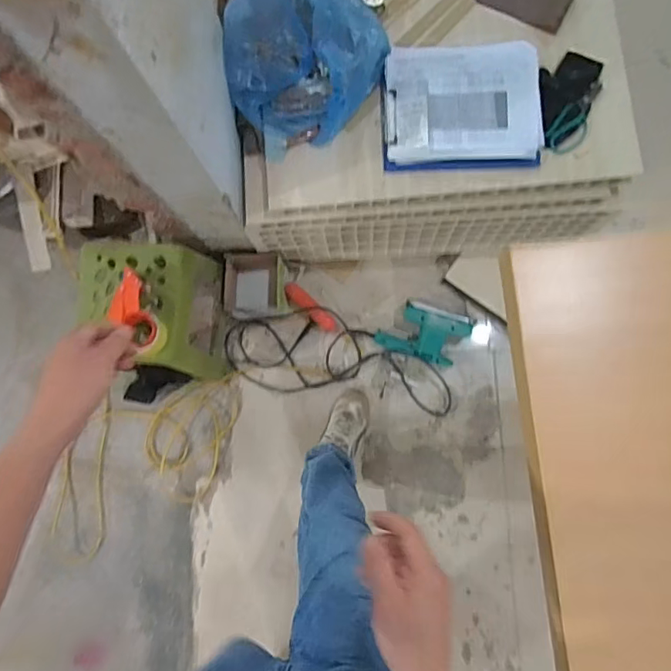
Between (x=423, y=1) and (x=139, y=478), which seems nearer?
(x=423, y=1)

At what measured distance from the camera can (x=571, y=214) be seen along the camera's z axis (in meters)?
1.09

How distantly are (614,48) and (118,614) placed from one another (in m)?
1.72

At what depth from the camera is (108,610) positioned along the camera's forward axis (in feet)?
4.20

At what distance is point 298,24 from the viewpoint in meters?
0.97

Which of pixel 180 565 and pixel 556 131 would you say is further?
pixel 180 565

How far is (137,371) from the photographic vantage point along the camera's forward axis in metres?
1.32

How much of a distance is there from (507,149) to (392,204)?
9.65 inches

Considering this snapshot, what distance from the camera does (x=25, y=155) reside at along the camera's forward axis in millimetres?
1081

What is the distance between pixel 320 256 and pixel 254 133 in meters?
0.34

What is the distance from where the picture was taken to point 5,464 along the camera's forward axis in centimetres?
41.0

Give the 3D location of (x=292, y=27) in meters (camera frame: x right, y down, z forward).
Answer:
(-0.083, -0.598, 0.980)

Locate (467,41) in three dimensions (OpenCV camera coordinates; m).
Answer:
(0.280, -0.622, 1.066)

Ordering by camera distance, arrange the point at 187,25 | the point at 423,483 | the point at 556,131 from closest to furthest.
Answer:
the point at 187,25, the point at 556,131, the point at 423,483

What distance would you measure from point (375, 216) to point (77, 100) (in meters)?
0.60

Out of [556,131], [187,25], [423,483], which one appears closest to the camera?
[187,25]

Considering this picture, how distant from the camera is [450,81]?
1.02 metres

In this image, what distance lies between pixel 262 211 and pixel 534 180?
1.844 ft

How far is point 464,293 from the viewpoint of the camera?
1.32 metres

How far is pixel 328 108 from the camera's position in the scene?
3.308 ft

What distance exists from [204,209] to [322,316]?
1.445ft

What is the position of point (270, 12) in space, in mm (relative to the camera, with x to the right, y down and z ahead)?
(-125, -618, 966)
